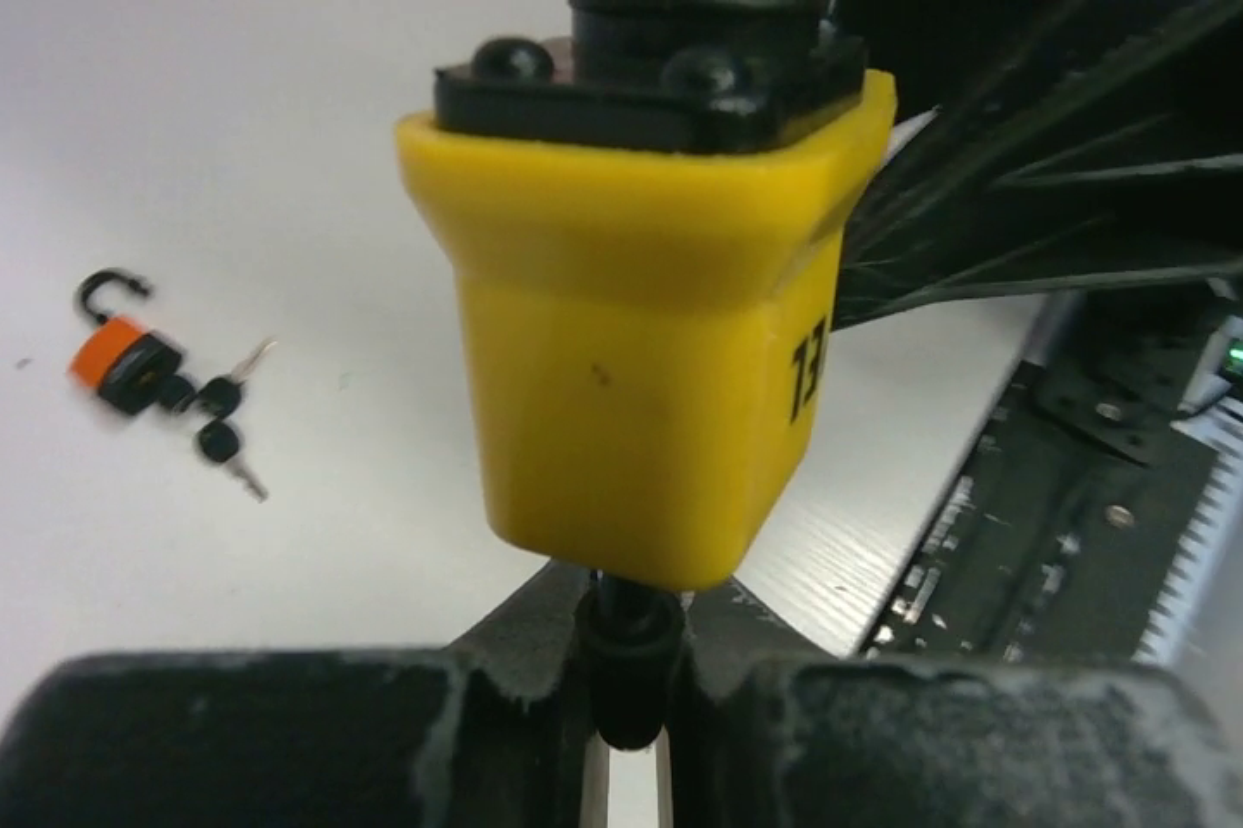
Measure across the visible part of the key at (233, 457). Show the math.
Actual size ≈ 4.8 cm
Edges: (203, 427), (264, 488)
Size in the image = √((264 - 203)² + (488 - 427)²) = 86 px
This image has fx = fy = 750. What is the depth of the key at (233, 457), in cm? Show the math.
Distance from the camera = focal length × actual size / size in the image = 750 × 4.8 / 86 = 41.9 cm
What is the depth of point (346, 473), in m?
0.399
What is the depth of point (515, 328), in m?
0.066
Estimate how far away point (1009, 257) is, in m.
0.120
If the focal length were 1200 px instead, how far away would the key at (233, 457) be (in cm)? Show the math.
Distance from the camera = focal length × actual size / size in the image = 1200 × 4.8 / 86 = 67.0 cm
